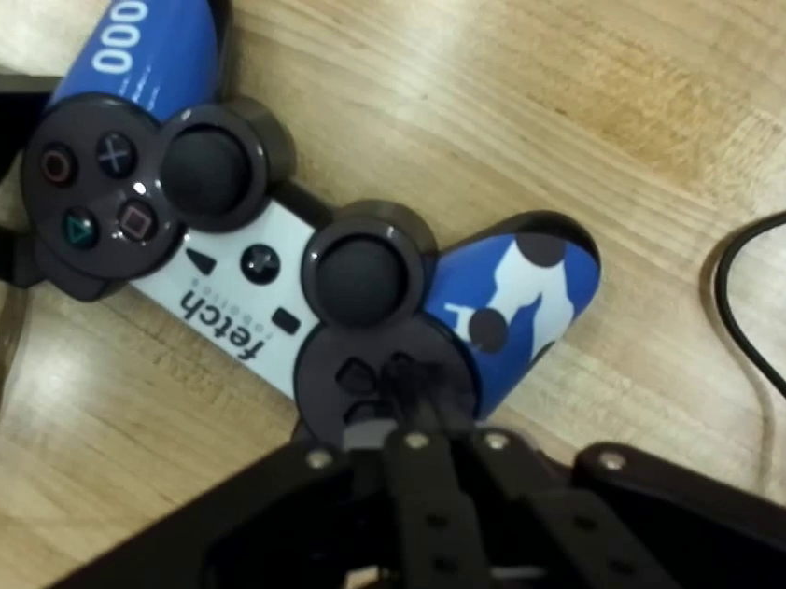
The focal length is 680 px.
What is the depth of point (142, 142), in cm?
16.7
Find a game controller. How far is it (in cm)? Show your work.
Position in the image: (320, 287)
Opposite edges: (56, 92), (518, 381)
Apparent size = √((518 - 56)² + (381 - 92)²) = 545 px
Actual size ≈ 13.7 cm
Depth = focal length × actual size / apparent size = 680 × 13.7 / 545 = 17.1 cm
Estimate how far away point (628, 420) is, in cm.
21.1
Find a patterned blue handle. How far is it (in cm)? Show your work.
Position in the image: (147, 62)
Opposite edges: (76, 60), (217, 60)
Apparent size = 217 - 76 = 141 px
Actual size ≈ 3.6 cm
Depth = focal length × actual size / apparent size = 680 × 3.6 / 141 = 17.4 cm
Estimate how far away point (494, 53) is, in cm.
19.4
